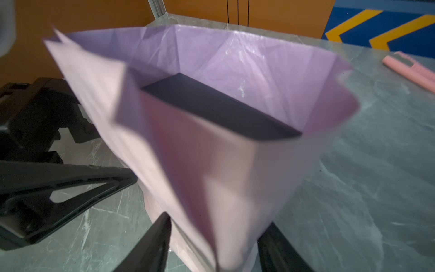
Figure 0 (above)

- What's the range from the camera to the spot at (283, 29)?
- 40.8 cm
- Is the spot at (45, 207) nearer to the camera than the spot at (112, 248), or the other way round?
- The spot at (45, 207)
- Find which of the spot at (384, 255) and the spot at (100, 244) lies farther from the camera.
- The spot at (100, 244)
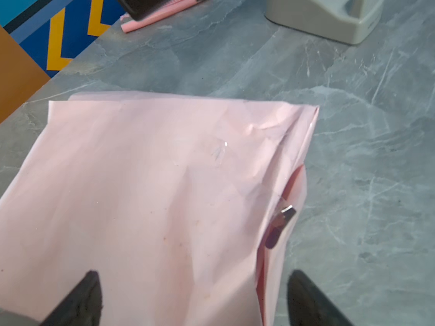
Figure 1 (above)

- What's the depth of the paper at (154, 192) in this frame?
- 15.4 cm
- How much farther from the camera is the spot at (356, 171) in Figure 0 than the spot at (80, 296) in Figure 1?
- 11.3 cm
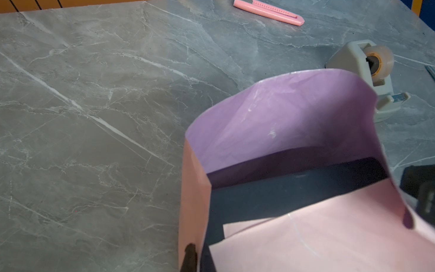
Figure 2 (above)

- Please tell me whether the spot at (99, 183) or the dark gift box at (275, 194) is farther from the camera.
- The spot at (99, 183)
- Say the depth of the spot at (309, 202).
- 11.9 cm
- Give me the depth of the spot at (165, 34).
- 34.7 cm
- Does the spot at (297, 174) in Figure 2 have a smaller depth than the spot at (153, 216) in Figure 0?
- Yes
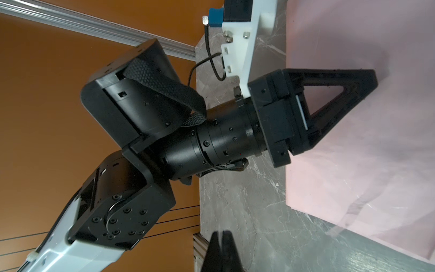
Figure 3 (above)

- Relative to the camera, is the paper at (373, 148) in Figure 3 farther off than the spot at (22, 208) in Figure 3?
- No
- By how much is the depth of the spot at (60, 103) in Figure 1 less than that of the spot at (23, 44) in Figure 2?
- 8.1 cm
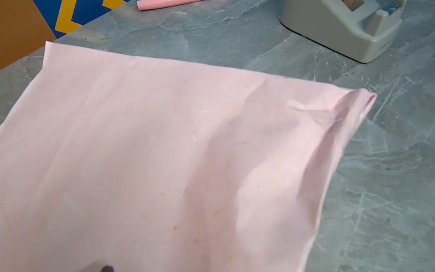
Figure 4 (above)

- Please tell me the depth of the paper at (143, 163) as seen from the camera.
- 12.2 cm
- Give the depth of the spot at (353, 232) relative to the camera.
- 17.6 cm
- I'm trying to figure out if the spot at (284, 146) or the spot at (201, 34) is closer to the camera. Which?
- The spot at (284, 146)
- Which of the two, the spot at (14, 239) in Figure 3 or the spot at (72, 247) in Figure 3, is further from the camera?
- The spot at (14, 239) in Figure 3
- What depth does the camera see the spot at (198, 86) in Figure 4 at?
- 14.3 cm
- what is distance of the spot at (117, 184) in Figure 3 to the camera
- 16.1 cm
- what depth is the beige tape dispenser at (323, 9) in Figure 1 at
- 26.4 cm
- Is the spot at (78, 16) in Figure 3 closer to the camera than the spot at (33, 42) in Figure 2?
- No
